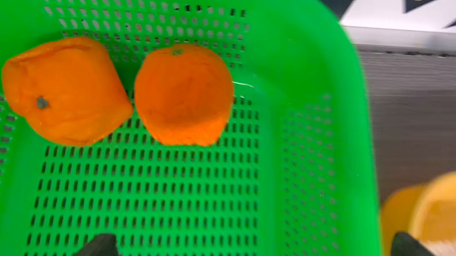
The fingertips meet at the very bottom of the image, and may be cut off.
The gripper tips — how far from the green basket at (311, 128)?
10.5 cm
